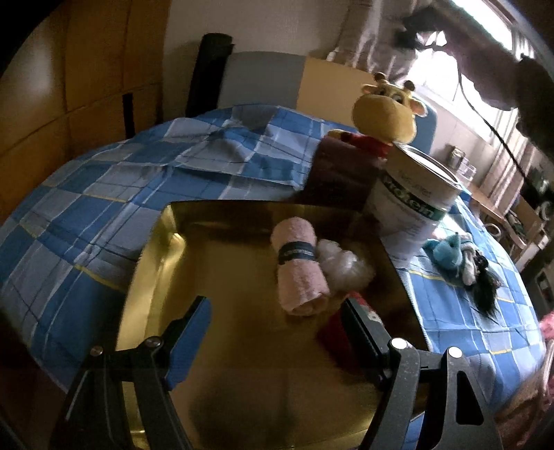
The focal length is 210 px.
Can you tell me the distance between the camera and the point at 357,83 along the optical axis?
73.4 centimetres

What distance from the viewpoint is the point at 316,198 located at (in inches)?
13.54

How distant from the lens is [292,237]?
242 millimetres

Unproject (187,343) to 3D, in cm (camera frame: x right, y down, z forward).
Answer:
(-3.7, 4.3, 7.8)

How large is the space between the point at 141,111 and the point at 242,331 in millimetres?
1265

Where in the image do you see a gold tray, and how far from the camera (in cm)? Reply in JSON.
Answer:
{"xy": [166, 277], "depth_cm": 22.9}

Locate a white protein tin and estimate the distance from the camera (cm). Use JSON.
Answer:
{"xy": [412, 204], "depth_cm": 22.9}

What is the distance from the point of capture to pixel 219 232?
0.289m

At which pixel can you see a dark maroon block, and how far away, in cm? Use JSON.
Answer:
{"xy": [341, 177], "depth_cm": 30.8}

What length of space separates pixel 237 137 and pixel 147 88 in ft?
2.985

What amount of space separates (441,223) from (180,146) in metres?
0.751

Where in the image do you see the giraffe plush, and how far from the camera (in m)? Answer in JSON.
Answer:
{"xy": [386, 114], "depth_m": 0.239}

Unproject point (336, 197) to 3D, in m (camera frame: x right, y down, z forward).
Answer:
(0.099, -0.071, 0.329)

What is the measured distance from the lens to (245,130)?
0.587 metres

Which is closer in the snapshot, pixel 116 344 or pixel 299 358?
pixel 116 344

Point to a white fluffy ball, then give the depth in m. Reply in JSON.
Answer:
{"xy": [343, 263], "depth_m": 0.231}

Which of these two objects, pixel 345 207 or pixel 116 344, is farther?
pixel 345 207

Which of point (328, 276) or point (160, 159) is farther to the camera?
point (160, 159)

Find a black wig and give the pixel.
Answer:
[487, 287]

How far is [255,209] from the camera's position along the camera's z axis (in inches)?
11.09

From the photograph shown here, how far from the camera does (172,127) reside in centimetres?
58.5

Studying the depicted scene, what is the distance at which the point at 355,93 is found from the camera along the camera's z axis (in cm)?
75.6

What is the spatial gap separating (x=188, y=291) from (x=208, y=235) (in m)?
0.090
